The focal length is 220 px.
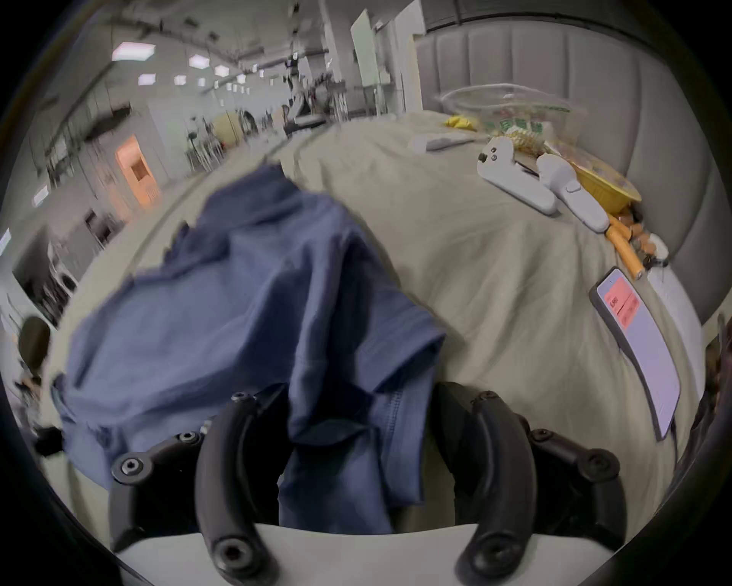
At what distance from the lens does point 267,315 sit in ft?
0.350

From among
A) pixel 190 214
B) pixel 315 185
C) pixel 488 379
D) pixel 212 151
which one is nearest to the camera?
pixel 488 379

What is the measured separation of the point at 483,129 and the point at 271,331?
0.547 m

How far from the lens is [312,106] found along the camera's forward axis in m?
2.698

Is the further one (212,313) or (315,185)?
(315,185)

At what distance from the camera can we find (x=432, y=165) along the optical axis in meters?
0.237

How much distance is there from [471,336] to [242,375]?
12.3 cm

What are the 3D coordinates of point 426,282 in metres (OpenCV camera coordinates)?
(0.037, -0.006, 0.128)

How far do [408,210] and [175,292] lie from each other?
0.791ft

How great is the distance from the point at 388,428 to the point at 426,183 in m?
0.222

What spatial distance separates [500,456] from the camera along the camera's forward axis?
4.6cm

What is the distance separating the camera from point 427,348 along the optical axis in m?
0.099

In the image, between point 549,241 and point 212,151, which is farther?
point 212,151

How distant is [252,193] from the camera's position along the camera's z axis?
0.223m

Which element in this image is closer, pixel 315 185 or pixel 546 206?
pixel 546 206

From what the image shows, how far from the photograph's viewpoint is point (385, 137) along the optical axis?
0.344 metres

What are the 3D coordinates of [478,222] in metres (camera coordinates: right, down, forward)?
(0.093, -0.058, 0.159)

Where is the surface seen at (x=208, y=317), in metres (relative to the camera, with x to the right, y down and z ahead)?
(-0.119, 0.019, 0.136)

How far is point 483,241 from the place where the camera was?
145 millimetres

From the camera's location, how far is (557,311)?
102 millimetres

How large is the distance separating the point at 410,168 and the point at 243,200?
0.675 feet

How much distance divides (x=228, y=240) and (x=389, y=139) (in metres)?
0.323

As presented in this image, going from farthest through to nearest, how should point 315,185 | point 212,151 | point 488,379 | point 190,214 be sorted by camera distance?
point 212,151, point 190,214, point 315,185, point 488,379
